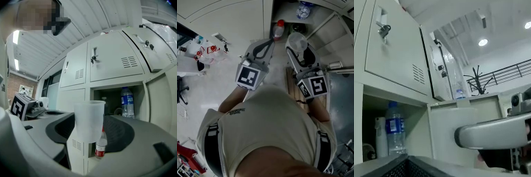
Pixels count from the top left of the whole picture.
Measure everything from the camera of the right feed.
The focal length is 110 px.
How far from the camera would you say pixel column 505, row 97 is? [feet]
17.6 ft.
How far from the camera would you say pixel column 498, row 17 is? [feet]
13.5 ft.
How far from the camera would you say pixel column 377, row 104 is? [feet]
1.1 ft.
How far from the camera would you say pixel column 403, row 107 is? [feet]
1.4 ft.
